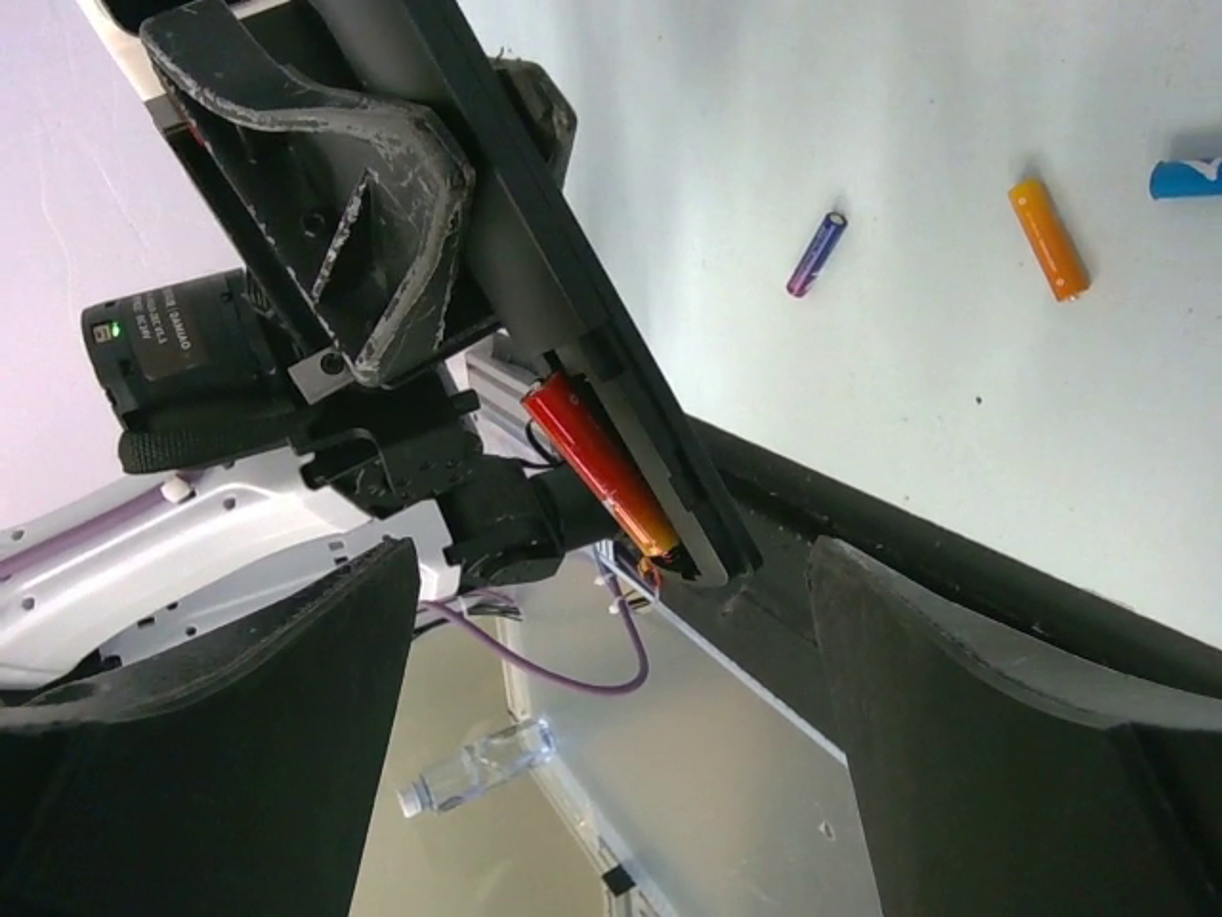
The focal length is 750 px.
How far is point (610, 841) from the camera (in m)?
0.839
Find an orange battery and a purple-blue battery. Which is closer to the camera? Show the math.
Orange battery: at (1054, 249), depth ≈ 25.1 cm
Purple-blue battery: at (833, 224), depth ≈ 32.9 cm
Comparison: 25.1 < 32.9
Closer to the camera: orange battery
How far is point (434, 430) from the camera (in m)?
0.324
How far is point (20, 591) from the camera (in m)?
0.312
